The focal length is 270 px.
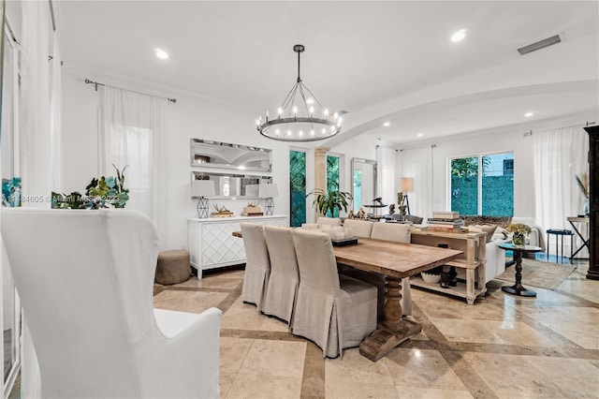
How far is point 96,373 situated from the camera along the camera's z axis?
1013 mm

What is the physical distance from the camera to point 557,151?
563 centimetres

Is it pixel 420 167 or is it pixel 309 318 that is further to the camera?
pixel 420 167

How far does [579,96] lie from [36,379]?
286 inches

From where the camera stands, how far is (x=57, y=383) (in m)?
1.07

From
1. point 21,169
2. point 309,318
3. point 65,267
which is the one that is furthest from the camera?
point 309,318

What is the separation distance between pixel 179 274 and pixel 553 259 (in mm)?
6677

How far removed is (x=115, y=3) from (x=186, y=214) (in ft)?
9.03

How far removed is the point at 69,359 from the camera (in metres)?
1.03

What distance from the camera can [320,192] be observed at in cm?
594

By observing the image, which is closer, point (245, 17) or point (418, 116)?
point (245, 17)

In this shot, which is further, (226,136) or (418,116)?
(418,116)

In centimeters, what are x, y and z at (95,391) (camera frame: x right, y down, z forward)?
(-77, 73, 103)

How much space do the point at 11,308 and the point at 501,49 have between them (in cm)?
474

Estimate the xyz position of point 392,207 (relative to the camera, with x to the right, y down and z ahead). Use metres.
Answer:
(1.47, 0.13, 4.27)

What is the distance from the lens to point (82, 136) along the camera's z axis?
3.48 m

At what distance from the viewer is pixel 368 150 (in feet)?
24.6

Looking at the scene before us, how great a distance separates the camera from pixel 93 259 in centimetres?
89

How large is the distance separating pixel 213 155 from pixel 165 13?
2.32 meters

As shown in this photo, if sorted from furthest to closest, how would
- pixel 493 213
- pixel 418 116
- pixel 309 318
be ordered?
pixel 493 213
pixel 418 116
pixel 309 318

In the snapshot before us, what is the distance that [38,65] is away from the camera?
57.8 inches

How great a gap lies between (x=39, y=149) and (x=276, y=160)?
3.99 meters

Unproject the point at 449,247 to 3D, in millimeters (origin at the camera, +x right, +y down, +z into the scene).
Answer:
(1768, 567, 3184)
